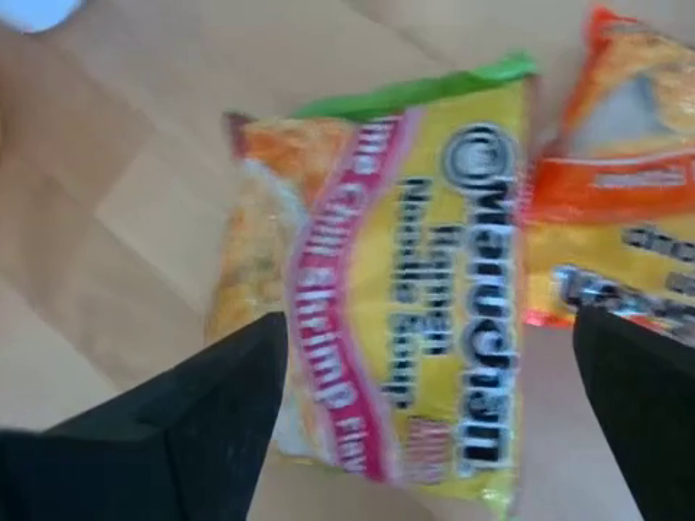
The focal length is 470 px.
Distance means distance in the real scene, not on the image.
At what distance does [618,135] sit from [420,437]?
11.0cm

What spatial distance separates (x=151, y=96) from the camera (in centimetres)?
21.8

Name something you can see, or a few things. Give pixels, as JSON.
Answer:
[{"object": "green-pink packet", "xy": [397, 319]}]

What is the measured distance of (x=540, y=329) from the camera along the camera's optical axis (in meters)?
0.168

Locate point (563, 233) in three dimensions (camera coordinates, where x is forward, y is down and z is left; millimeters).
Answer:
(146, -9, -69)

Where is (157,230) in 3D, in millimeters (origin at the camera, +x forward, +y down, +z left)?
(209, -13, 81)

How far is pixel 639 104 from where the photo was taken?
0.461 feet

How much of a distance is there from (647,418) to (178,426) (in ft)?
0.246

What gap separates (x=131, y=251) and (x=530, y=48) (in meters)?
0.186

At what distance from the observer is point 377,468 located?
0.132 m

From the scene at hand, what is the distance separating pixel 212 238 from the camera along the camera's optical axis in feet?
0.665

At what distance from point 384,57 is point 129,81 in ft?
0.385

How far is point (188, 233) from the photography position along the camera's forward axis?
20.5 centimetres

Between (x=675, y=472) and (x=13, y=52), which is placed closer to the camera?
(x=675, y=472)

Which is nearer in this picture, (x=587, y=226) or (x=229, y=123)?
(x=587, y=226)

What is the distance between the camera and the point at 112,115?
22.1 centimetres

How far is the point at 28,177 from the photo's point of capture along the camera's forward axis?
0.745ft
